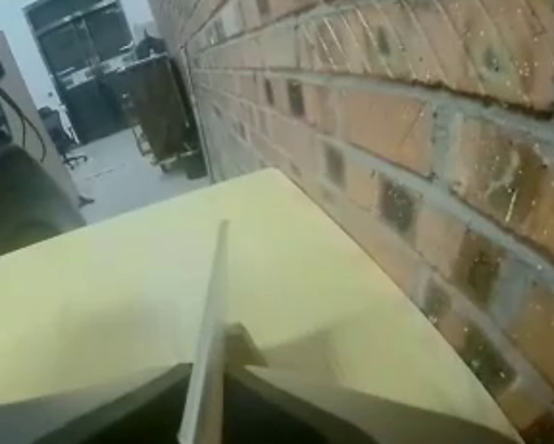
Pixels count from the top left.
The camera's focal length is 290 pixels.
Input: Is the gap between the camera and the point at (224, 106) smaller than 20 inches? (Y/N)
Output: N
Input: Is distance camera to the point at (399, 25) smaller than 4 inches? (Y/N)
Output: N
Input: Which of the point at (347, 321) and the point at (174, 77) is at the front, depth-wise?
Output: The point at (347, 321)
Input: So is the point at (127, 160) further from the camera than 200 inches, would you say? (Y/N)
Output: N
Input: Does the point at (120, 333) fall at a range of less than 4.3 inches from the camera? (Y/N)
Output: N
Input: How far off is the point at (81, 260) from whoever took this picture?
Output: Around 14.3 inches
